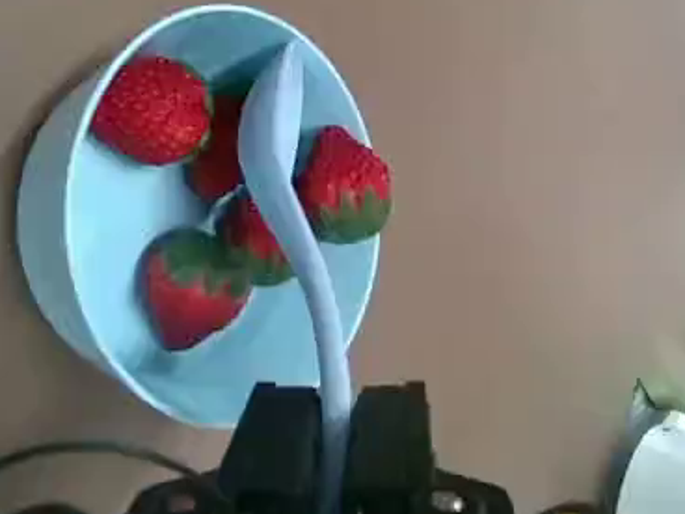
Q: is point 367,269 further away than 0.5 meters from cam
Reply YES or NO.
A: NO
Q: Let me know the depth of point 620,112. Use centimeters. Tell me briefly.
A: The distance between the lens and point 620,112 is 51.2 centimeters.
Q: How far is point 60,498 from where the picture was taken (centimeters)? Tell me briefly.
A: The range from the camera to point 60,498 is 23.1 centimeters.
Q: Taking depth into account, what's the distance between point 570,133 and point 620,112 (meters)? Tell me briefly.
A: The distance separating point 570,133 and point 620,112 is roughly 0.084 meters.
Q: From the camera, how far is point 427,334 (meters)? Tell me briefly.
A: Point 427,334 lies at roughly 0.363 meters from the camera.
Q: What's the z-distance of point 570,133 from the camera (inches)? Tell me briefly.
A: In this image, the depth of point 570,133 is roughly 18.0 inches.
